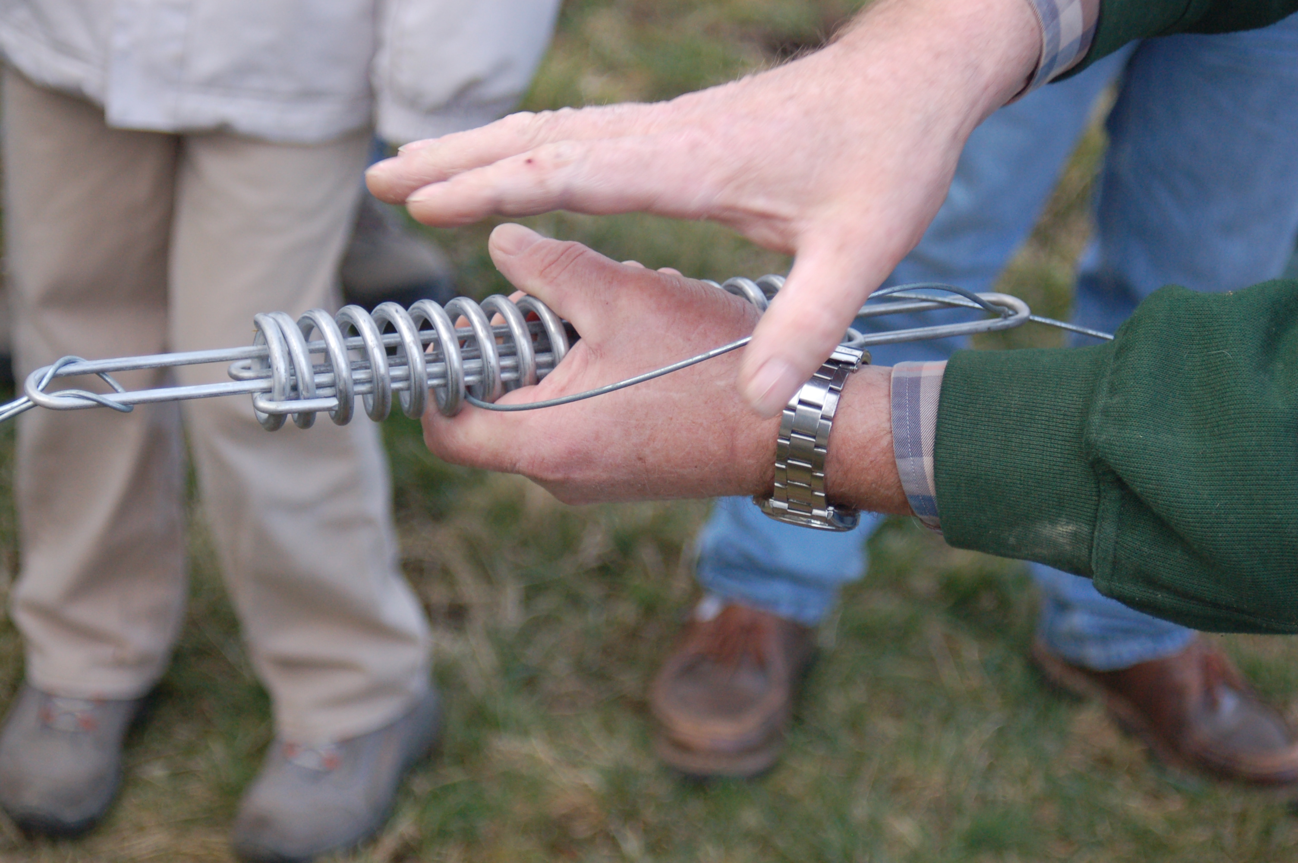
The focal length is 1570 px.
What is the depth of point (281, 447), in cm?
97.6
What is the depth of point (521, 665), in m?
1.20
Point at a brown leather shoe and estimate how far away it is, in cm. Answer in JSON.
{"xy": [728, 691], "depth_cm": 115.9}
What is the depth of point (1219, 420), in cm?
68.6
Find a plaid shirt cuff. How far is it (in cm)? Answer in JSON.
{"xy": [917, 434], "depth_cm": 73.6}
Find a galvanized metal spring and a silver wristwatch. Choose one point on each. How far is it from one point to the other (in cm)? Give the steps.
Galvanized metal spring: at (407, 361), depth ~ 68.4 cm
Silver wristwatch: at (810, 449), depth ~ 73.5 cm
Difference in the image plane ~ 18.5 cm
Depth difference = 73.5 - 68.4 = 5.1 cm
Distance = sqrt(difference in the image plane**2 + depth difference**2) = sqrt(18.5**2 + 5.1**2) = 19.2 cm
